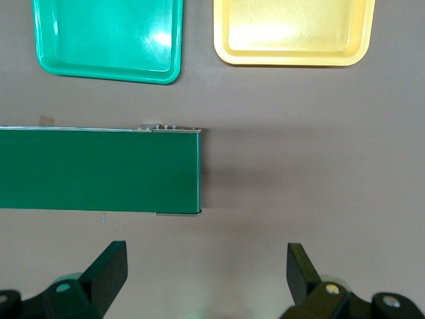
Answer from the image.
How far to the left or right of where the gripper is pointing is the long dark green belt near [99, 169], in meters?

0.211 meters left.

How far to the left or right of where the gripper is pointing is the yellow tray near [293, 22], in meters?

0.130 meters right.

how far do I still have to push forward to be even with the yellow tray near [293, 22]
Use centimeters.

34.5 centimeters.

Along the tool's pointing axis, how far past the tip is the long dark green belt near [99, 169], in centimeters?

31.8 centimeters.

